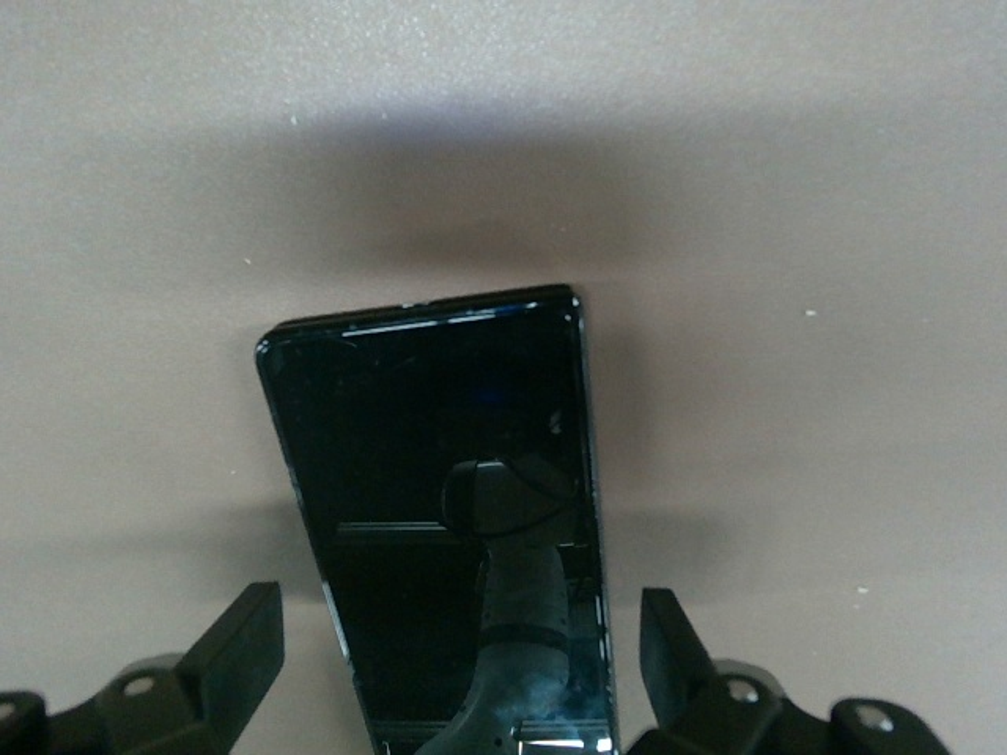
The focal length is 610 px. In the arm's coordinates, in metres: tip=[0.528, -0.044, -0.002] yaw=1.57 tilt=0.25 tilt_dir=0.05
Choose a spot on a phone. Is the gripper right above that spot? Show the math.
Phone: at (427, 456)
Going straight down, the gripper lands at: (467, 601)
Offset right in the image ≈ -0.008 m
Offset up in the image ≈ 0.047 m
Image right, in the arm's axes = (cos(yaw), sin(yaw)) = (cos(1.57), sin(1.57)) = (0.001, 1.000)
Image up, in the arm's axes = (-sin(yaw), cos(yaw)) = (-1.000, 0.001)
Move = offset right * image right + offset up * image up = -0.008 * (0.001, 1.000) + 0.047 * (-1.000, 0.001) = (-0.047, -0.008) m
New position = tip + move = (0.528, -0.044) + (-0.047, -0.008) = (0.481, -0.052) m
Distance to move = sqrt((-0.047)^2 + (-0.008)^2) = 0.048 m
Lined up (within 0.02 m)? 0.048 >= 0.02, so no
